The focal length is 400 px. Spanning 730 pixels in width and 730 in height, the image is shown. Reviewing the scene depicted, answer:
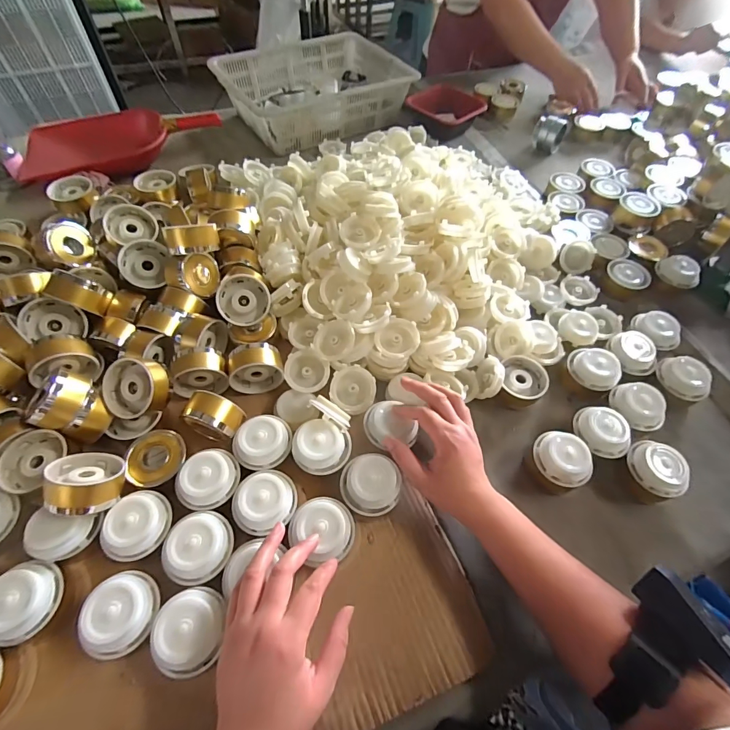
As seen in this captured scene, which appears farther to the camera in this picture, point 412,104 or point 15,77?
point 15,77

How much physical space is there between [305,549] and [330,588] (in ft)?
0.263

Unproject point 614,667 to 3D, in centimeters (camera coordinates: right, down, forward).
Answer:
(19.8, 24.0, 31.3)

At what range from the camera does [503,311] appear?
0.581 m

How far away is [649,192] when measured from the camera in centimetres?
69.7

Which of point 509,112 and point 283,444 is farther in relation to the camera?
point 509,112

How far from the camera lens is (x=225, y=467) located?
0.417 m

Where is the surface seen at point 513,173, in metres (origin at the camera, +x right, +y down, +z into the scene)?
(0.290, -0.375, 0.774)

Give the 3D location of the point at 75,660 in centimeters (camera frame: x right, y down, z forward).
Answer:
(-26.8, 27.3, 36.5)

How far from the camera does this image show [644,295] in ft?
2.101

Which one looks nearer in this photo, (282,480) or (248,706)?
(248,706)

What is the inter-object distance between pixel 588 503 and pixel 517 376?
6.75 inches

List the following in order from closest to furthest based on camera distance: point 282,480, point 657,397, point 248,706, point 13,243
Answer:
point 248,706, point 282,480, point 657,397, point 13,243

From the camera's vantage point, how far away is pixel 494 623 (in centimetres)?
39.4

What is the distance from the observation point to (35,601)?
0.346 meters

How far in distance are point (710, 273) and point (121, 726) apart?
0.921 m

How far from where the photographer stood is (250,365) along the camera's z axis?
1.602 ft

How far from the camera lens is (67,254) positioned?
1.846 feet

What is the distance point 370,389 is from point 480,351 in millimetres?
164

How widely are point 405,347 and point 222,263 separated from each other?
292 millimetres

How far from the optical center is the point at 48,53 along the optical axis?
1639 millimetres

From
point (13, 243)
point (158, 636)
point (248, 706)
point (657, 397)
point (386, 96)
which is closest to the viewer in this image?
point (248, 706)

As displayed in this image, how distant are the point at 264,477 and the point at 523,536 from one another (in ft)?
0.867
